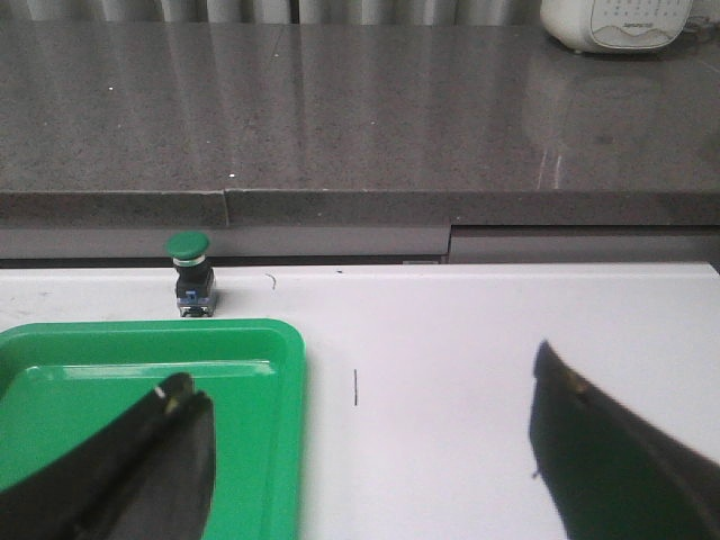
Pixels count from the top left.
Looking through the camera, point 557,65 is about 85.6 centimeters away.
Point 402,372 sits 47.0 centimeters from the camera.
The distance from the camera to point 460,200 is 54.3 centimeters.
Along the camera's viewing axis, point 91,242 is 57.0 centimeters out.
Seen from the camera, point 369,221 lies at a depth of 55.4 centimeters.
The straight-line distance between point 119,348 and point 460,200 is 33.6 centimeters.
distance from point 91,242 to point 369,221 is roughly 28.5 centimeters
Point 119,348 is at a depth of 46.7 centimeters.
